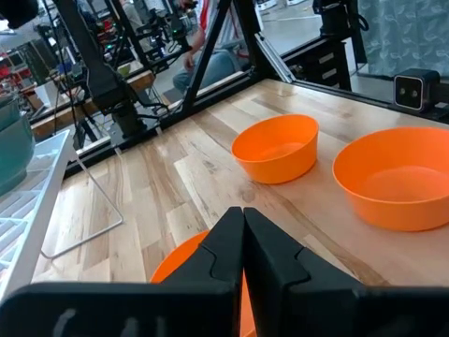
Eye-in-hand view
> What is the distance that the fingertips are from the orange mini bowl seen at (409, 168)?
Approximately 29.3 centimetres
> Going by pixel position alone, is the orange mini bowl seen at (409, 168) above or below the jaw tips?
Above
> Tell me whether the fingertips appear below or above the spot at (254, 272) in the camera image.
Above
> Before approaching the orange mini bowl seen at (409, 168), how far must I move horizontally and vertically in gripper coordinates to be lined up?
Right: 19.5 centimetres and down: 5.4 centimetres
